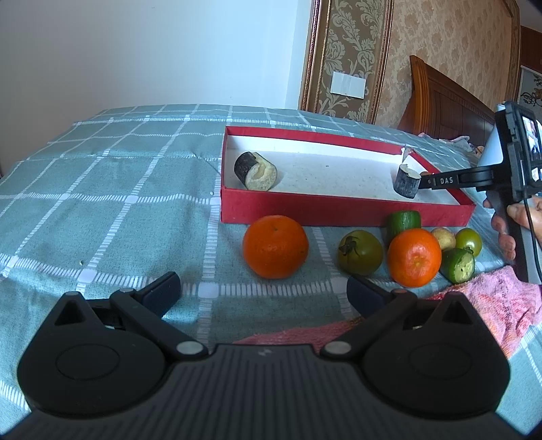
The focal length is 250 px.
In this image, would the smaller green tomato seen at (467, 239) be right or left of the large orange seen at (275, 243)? right
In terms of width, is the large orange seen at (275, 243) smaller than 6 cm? yes
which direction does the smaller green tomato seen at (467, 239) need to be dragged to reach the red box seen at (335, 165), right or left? left
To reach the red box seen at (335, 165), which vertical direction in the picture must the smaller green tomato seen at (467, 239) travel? up
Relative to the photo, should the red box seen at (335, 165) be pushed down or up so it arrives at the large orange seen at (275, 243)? down
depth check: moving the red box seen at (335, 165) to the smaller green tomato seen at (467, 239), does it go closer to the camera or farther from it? closer
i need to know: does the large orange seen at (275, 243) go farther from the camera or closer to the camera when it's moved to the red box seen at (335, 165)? farther
